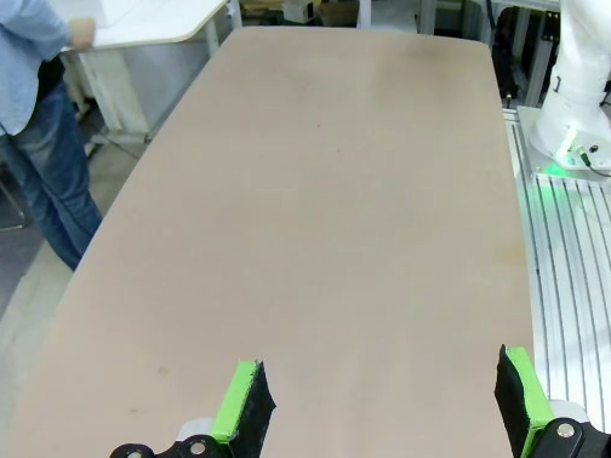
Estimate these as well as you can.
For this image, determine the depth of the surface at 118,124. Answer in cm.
The camera is 222.7 cm from the surface at 118,124.

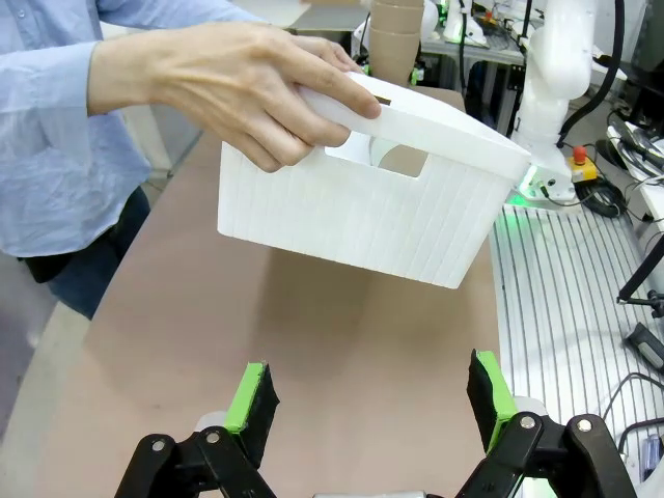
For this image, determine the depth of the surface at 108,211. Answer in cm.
The camera is 58.9 cm from the surface at 108,211.

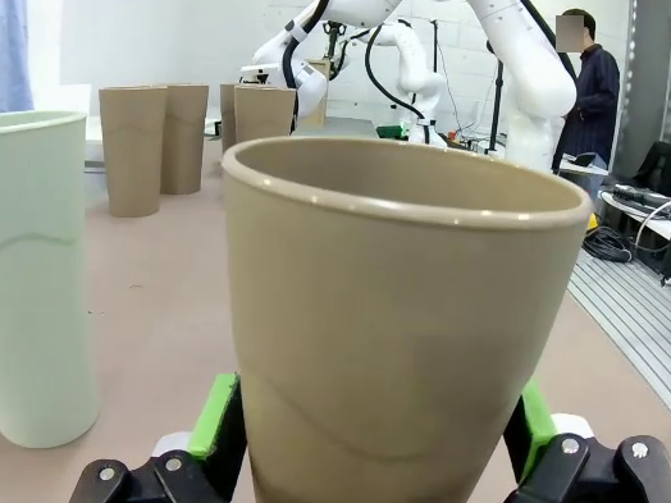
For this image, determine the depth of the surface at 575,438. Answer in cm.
The camera is 8.8 cm from the surface at 575,438.

